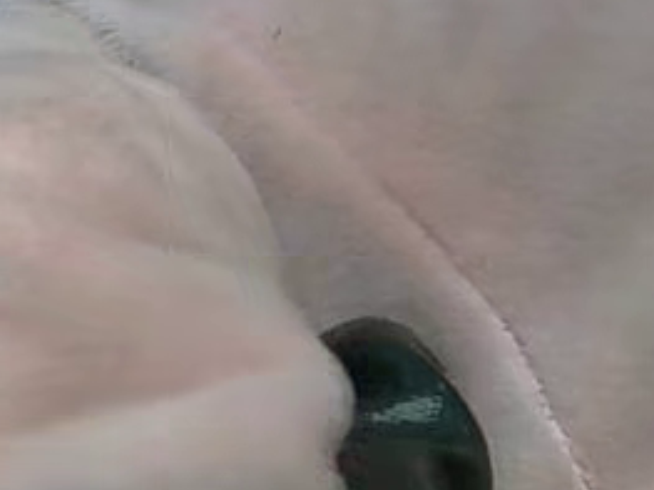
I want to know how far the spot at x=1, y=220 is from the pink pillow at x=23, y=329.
0.3 inches.
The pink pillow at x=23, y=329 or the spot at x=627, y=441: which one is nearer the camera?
The pink pillow at x=23, y=329.
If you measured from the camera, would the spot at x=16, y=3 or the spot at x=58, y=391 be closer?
The spot at x=58, y=391.
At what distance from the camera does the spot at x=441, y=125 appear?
4.1 inches.
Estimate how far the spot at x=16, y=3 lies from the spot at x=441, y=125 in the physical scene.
1.9 inches.
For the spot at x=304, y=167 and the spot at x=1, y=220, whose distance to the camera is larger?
The spot at x=304, y=167.
